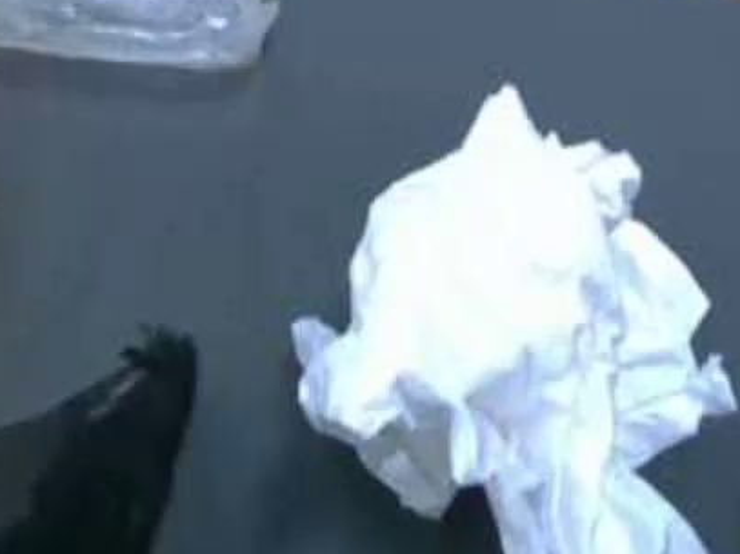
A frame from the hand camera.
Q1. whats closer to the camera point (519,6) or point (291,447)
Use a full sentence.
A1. Looking at point (519,6) and point (291,447), the camera sits closer to point (291,447).

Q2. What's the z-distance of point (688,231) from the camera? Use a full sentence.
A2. The z-distance from the camera to point (688,231) is 0.161 metres.

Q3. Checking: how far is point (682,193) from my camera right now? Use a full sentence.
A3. The camera is separated from point (682,193) by 0.166 metres.

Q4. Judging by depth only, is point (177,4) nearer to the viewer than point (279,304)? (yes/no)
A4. no

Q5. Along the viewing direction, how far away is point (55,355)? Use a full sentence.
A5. Point (55,355) sits 0.145 metres from the camera.

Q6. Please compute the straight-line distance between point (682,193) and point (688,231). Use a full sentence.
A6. Measured in 3D, the distance from point (682,193) to point (688,231) is 0.008 metres.

